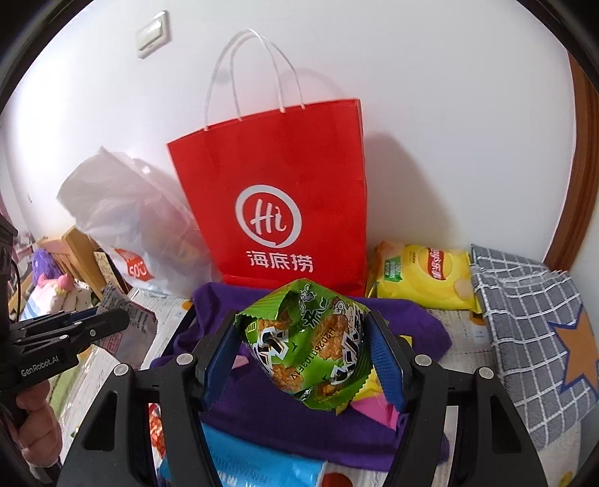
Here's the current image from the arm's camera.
[request] Who's farther from the camera here, the point at [478, 271] or the point at [446, 209]?
[reply] point at [446, 209]
[request] I'm trying to tell which is farther from the camera, the point at [371, 389] or the point at [394, 216].
[reply] point at [394, 216]
[request] I need to know: is the point at [401, 367] nearer the camera than the point at [262, 258] is? Write 1 for yes and 0 for no.
[reply] 1
[request] need distance the point at [401, 367] to the point at [394, 216]
In m, please. Number only.
[reply] 0.327
[request] How far off is the point at [243, 422] from whoever took this picture in m? Number only.
[reply] 0.212
